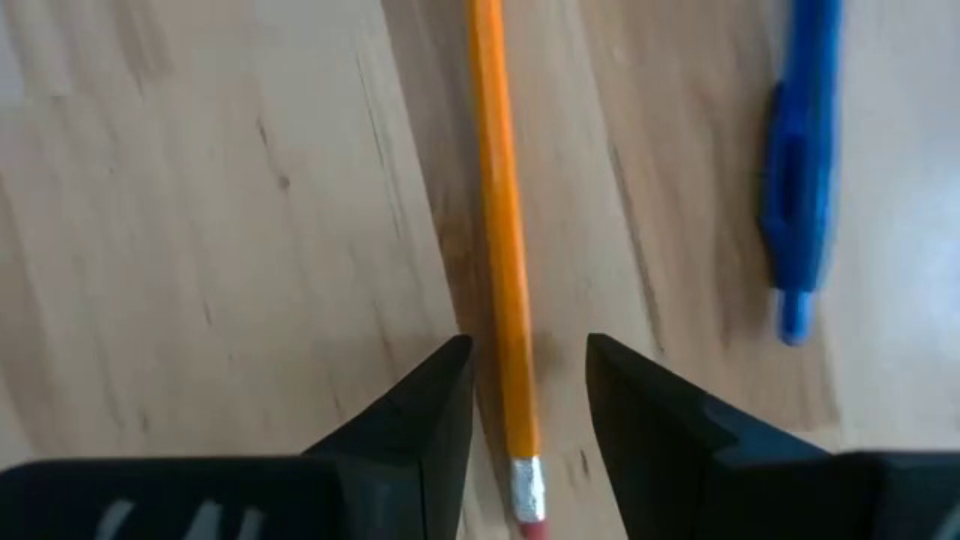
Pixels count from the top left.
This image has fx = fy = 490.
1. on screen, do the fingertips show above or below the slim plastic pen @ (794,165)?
Below
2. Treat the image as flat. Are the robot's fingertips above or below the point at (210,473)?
Above
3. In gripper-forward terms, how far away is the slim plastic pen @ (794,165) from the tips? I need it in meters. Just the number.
0.016
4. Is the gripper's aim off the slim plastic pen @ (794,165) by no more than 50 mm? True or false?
False
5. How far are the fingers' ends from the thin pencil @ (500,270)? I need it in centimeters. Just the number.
2.1
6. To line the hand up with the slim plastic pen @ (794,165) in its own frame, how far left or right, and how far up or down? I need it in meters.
right: 0.059 and up: 0.040
